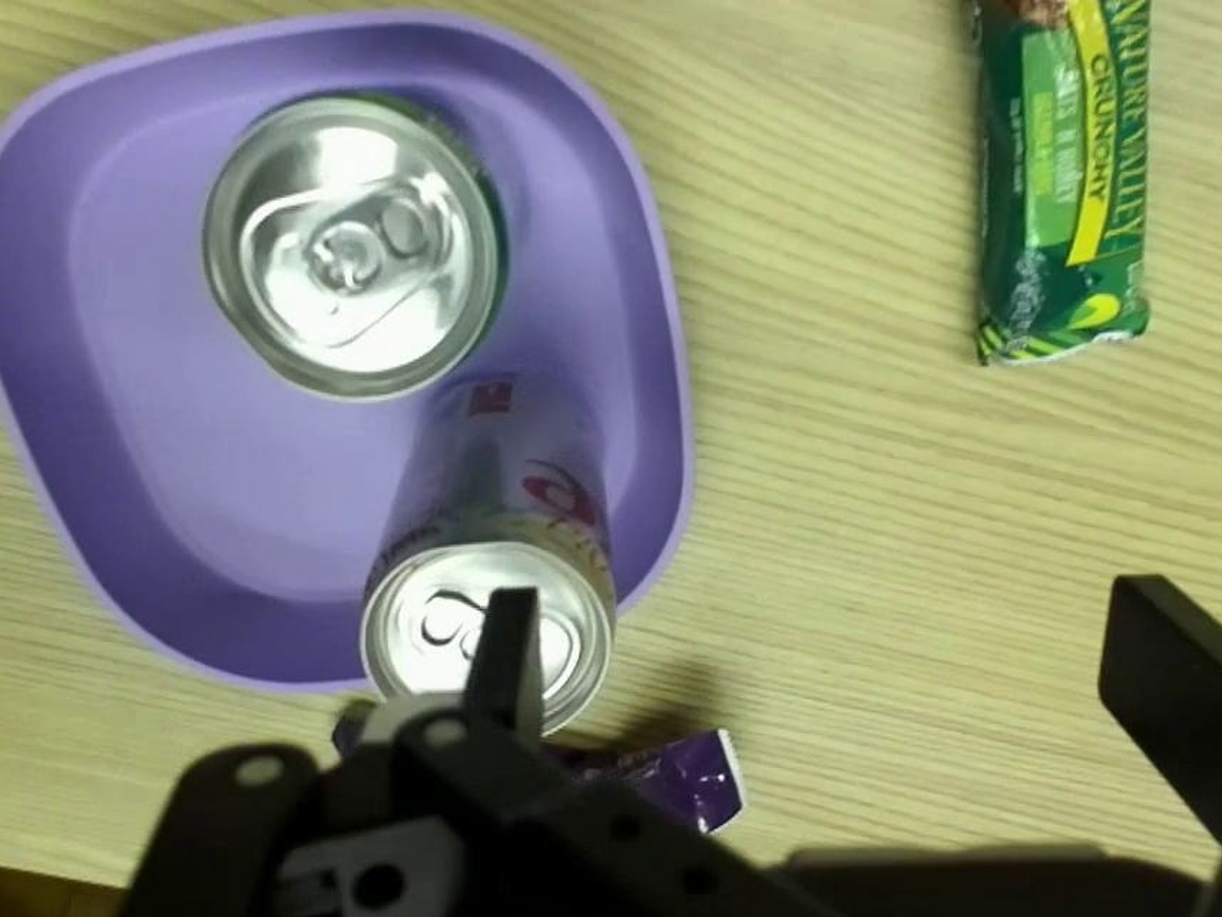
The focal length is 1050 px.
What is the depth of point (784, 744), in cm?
37.7
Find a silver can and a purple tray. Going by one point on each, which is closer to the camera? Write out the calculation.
Silver can: at (353, 217), depth ≈ 18.8 cm
Purple tray: at (212, 477), depth ≈ 32.2 cm
Compare the depths: 18.8 < 32.2
Closer to the camera: silver can
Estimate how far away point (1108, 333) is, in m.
0.285
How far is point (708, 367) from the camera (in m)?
0.314
